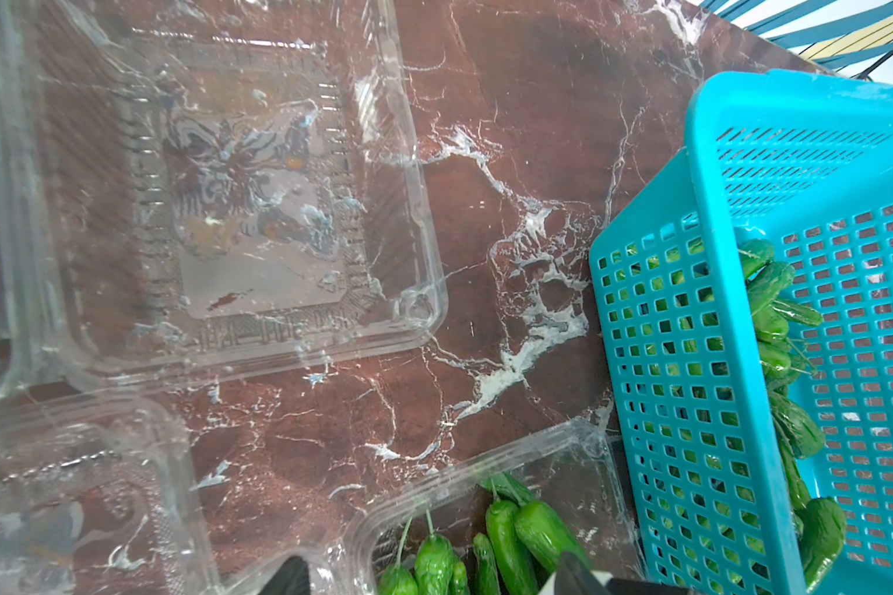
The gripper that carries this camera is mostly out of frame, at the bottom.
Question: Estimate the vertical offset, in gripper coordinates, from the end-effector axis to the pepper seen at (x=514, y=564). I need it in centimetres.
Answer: 9.7 centimetres down

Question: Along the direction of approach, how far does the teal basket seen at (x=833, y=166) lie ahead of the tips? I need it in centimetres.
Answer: 22.5 centimetres

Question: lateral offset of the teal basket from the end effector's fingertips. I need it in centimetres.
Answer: 27.3 centimetres to the right

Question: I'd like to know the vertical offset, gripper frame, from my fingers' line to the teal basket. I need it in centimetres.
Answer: 7.1 centimetres up

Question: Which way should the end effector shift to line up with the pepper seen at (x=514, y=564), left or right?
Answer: right

